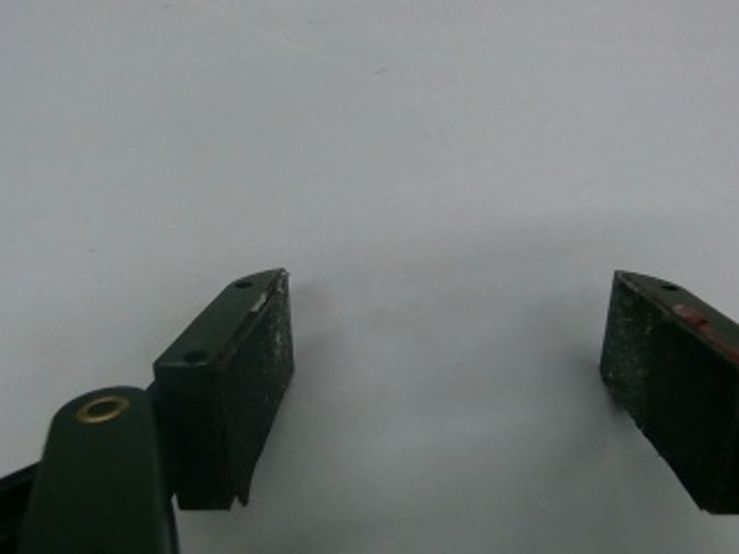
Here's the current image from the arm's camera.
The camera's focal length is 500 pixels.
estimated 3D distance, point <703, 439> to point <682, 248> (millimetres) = 70
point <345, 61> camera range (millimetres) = 164
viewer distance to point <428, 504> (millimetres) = 104
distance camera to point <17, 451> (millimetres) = 116
